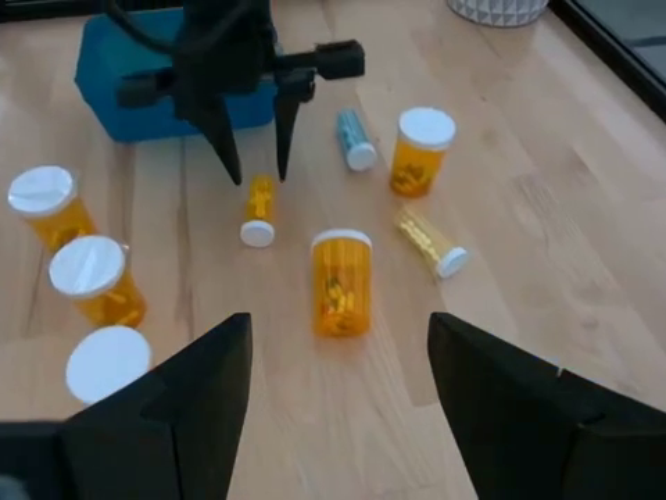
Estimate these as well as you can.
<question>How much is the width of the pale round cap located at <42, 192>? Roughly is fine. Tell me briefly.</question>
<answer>About 0.05 m.</answer>
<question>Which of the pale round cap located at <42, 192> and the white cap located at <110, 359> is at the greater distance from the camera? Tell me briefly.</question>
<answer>That's the pale round cap.</answer>
